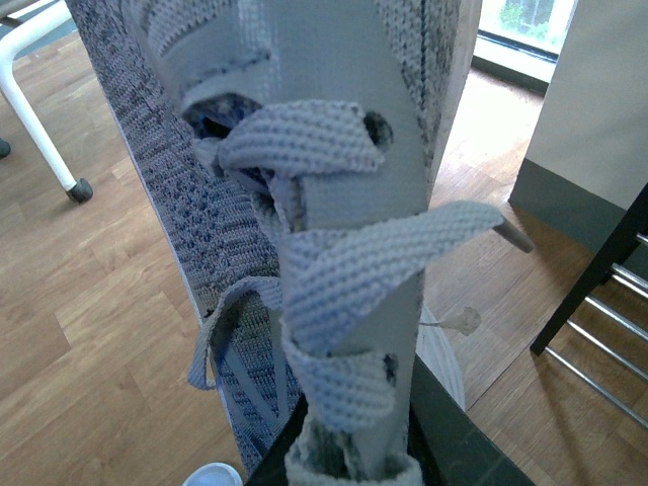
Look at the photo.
The spot at pixel (151, 181) has a depth from the camera of 11.5cm.
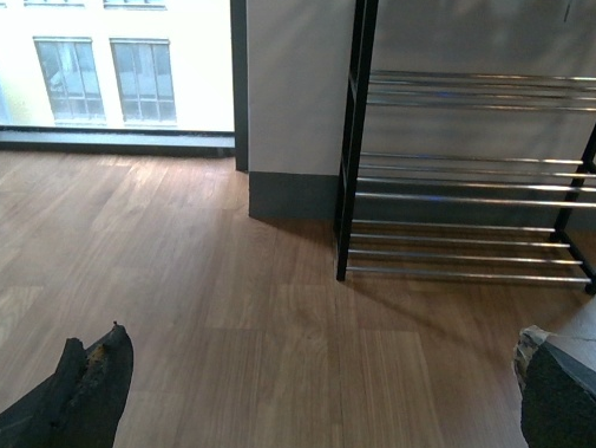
The spot at pixel (123, 294) has a depth from the camera of 89.4cm.
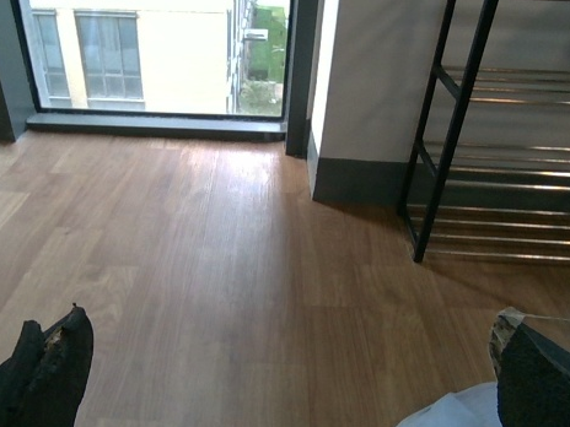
The spot at pixel (19, 152) has a depth from the camera of 128.0cm.
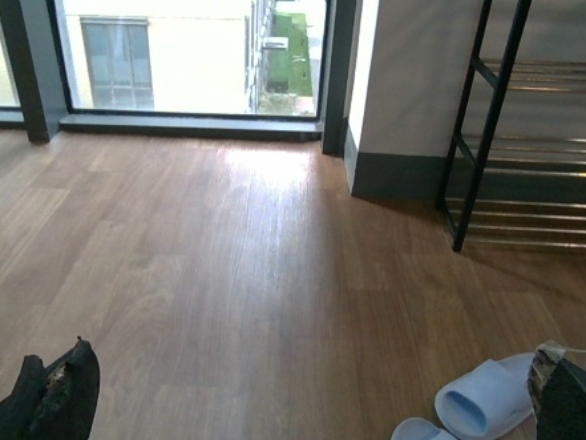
The spot at pixel (87, 16) has a depth from the camera of 155.9cm.
